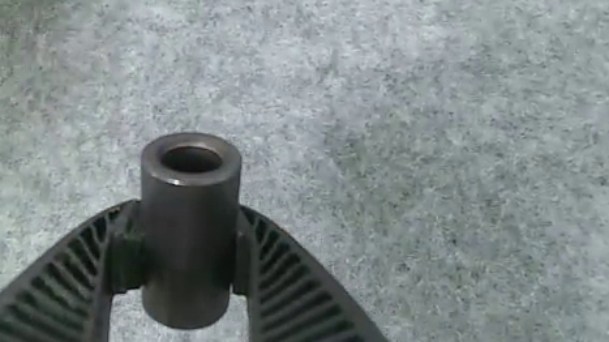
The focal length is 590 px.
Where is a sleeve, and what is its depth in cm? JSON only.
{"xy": [191, 229], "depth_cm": 11.0}
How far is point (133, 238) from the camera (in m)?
0.116
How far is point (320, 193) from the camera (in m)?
0.224
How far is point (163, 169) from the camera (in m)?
0.109
